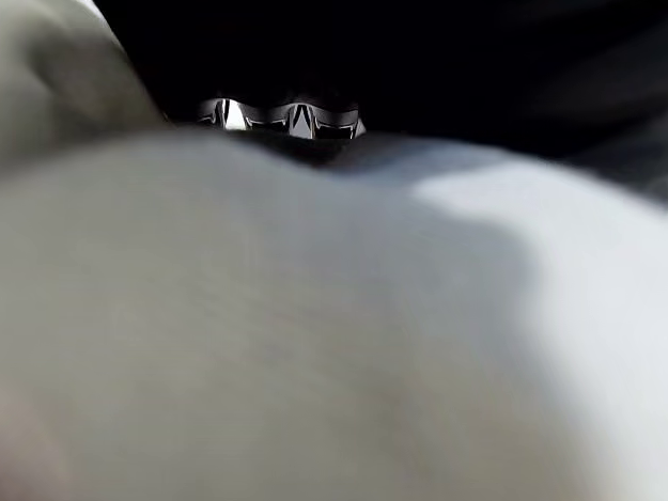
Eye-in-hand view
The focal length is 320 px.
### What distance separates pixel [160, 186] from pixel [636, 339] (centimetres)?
It comes to 10.9 cm.

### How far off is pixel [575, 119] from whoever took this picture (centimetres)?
Its depth is about 7.4 cm.

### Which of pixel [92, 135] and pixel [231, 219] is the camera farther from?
That would be pixel [92, 135].

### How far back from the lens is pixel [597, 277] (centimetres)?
It's 7.1 cm away.

